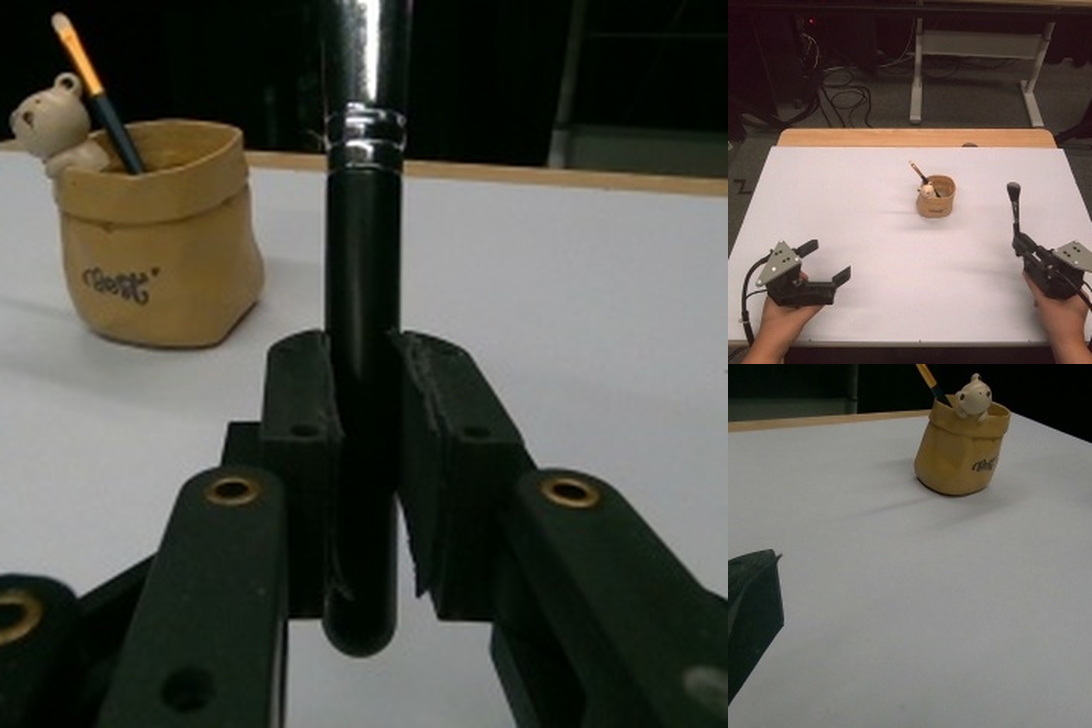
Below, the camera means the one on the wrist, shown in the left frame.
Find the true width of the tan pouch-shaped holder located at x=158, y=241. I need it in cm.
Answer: 7.9 cm.
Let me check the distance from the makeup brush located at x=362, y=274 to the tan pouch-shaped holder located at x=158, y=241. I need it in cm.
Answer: 17.4 cm.
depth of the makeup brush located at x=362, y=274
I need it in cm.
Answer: 8.8 cm.
